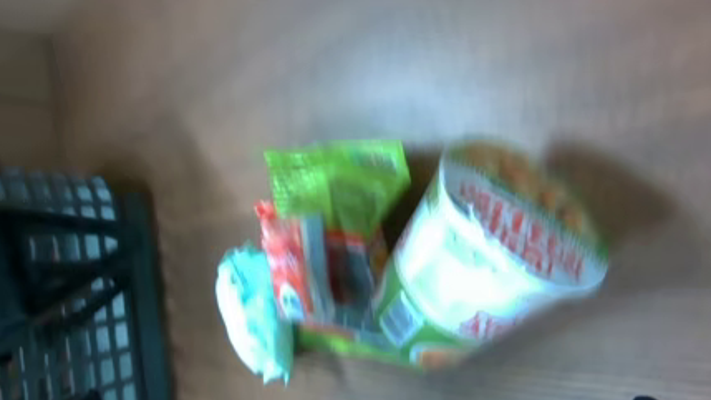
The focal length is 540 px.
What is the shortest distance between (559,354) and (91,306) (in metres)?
0.51

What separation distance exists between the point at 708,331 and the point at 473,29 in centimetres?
21.1

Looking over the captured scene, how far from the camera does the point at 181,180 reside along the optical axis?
23.95 inches

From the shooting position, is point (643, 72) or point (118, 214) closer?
point (643, 72)

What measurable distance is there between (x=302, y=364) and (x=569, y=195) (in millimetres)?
281

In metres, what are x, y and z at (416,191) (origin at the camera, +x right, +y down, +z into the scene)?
(0.042, -0.005, 0.369)

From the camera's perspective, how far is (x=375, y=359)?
40.3cm

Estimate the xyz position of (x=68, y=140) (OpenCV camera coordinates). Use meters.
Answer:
(-0.458, -0.095, 0.869)

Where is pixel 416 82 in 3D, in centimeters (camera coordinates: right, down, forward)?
(4.2, -7.9, 36.7)

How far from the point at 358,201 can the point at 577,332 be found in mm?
156

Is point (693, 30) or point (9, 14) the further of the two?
point (9, 14)

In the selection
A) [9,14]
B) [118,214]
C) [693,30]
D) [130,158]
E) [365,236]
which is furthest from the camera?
[9,14]

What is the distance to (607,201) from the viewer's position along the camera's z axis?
279 mm

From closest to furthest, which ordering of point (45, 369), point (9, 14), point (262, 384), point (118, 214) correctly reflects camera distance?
point (262, 384) < point (45, 369) < point (118, 214) < point (9, 14)

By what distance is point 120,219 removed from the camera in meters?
0.64

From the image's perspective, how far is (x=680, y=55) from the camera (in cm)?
25.4

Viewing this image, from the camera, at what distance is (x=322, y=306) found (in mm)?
366

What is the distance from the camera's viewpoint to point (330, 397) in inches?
17.32

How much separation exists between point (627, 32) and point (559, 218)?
0.332 feet

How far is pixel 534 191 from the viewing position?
0.27 m

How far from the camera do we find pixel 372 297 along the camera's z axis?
353 millimetres

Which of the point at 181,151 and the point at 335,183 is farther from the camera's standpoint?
the point at 181,151

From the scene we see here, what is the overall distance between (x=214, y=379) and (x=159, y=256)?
171 mm
